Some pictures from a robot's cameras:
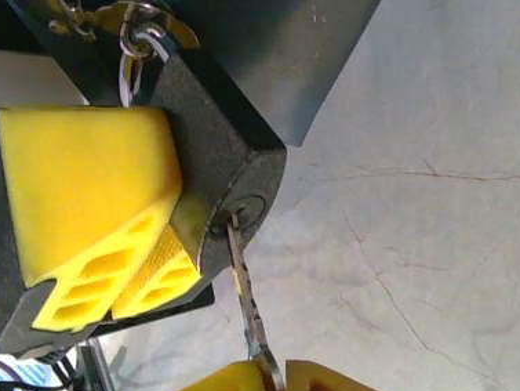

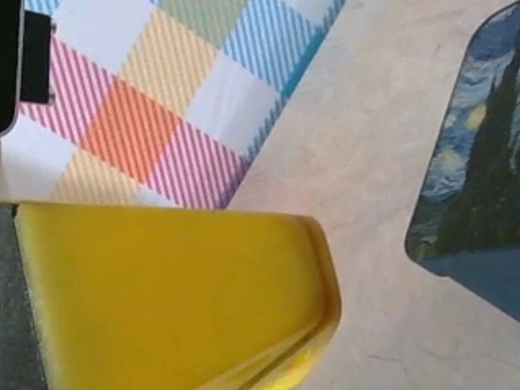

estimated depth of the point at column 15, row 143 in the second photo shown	68.4 cm
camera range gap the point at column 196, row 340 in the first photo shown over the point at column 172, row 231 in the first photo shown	19.9 cm
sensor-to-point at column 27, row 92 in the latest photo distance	15.5 cm
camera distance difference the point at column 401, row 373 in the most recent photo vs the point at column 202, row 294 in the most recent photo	26.9 cm
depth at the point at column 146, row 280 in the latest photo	8.1 cm
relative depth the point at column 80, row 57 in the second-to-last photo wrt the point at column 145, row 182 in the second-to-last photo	2.0 cm
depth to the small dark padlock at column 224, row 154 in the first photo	8.8 cm
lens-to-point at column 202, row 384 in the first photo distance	8.2 cm
